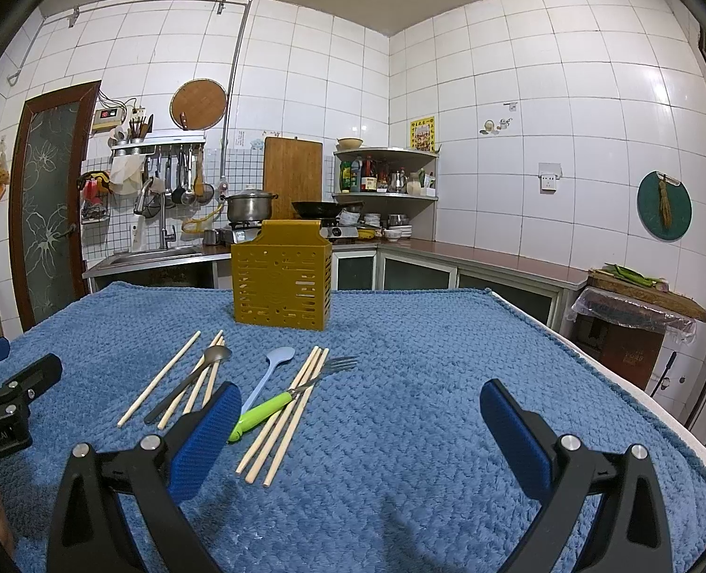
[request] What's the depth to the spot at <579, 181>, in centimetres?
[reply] 111.0 cm
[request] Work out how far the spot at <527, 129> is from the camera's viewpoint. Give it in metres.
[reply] 1.288 m
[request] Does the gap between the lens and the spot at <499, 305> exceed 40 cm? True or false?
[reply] true
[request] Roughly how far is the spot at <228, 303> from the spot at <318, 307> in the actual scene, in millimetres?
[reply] 223 mm
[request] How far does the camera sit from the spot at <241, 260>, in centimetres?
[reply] 42.4 cm
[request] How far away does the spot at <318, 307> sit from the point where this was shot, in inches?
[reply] 17.0 in
